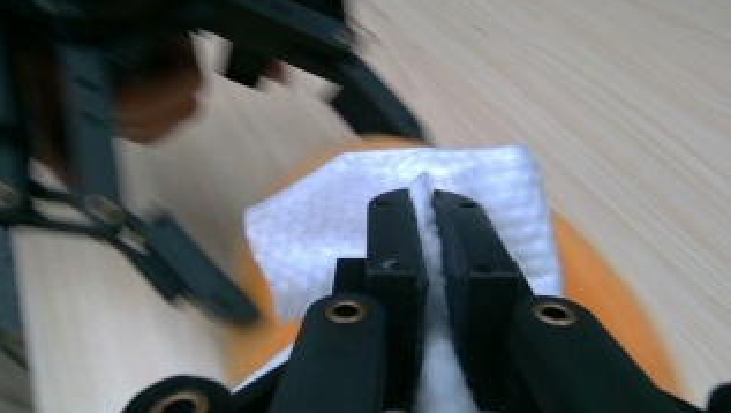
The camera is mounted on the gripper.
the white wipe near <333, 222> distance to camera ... 12 centimetres
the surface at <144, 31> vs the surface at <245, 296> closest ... the surface at <245, 296>
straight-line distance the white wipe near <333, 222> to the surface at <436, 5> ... 35 centimetres
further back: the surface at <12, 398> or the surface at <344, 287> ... the surface at <12, 398>
